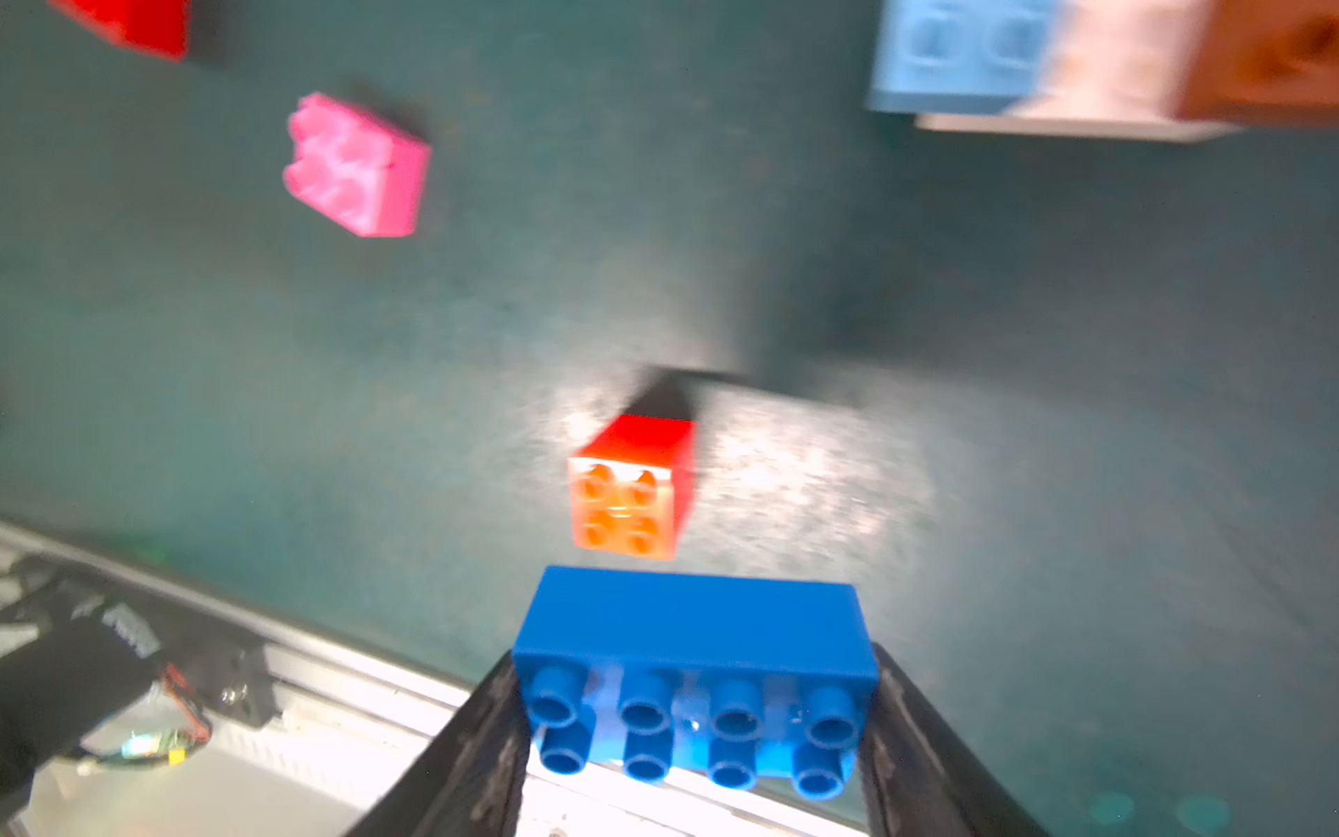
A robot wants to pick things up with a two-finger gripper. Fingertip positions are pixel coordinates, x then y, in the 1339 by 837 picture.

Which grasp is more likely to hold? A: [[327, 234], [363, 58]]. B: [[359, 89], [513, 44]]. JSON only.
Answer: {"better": "A", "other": "finger_hits_object"}

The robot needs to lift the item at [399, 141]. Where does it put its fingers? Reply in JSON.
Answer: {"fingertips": [[287, 151], [469, 197]]}

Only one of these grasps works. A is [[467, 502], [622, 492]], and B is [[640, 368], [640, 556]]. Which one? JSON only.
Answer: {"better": "B", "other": "finger_hits_object"}

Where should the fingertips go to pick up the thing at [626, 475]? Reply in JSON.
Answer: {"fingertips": [[566, 456], [740, 474]]}

